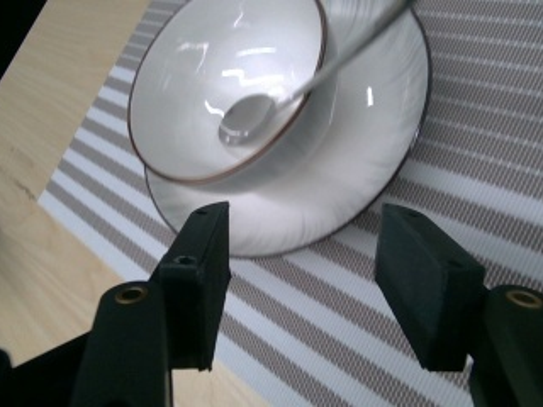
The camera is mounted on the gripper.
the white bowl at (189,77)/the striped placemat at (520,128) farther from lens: The white bowl.
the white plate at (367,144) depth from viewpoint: 0.20 m.
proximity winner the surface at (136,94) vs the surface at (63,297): The surface at (136,94).
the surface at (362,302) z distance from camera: 0.19 m.
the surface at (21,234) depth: 0.34 m.
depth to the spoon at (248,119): 0.22 m.
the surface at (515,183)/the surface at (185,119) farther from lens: The surface at (185,119).
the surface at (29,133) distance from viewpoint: 0.39 m.
